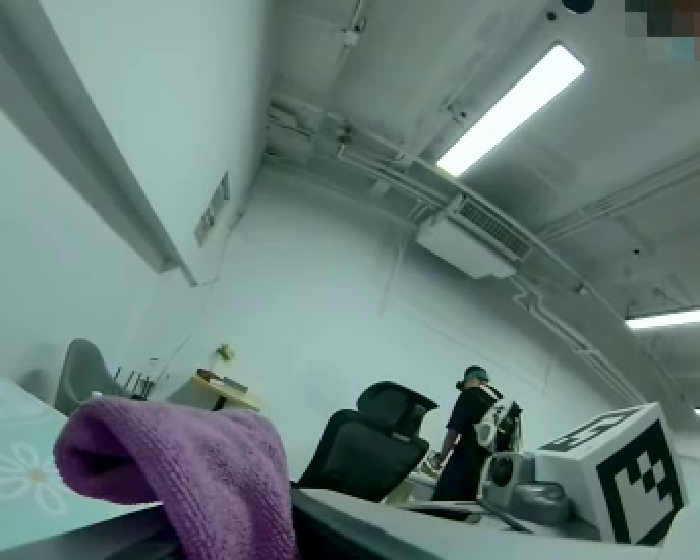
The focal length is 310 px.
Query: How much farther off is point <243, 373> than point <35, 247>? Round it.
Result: 6 feet
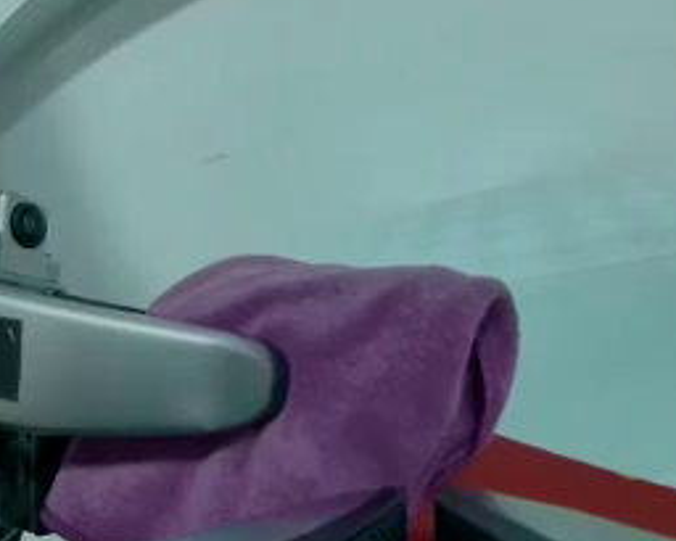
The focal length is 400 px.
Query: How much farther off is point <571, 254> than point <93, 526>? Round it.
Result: 1 foot
